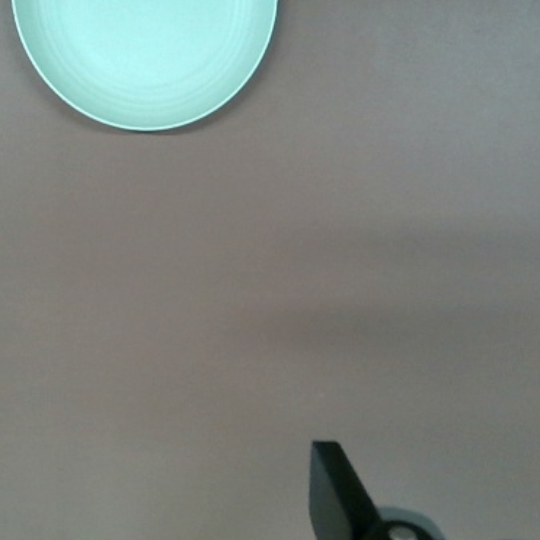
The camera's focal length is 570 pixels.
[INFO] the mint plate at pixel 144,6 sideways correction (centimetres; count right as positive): -2.3
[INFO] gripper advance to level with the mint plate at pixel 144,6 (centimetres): 36.4
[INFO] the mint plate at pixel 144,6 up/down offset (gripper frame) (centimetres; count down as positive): -23.4
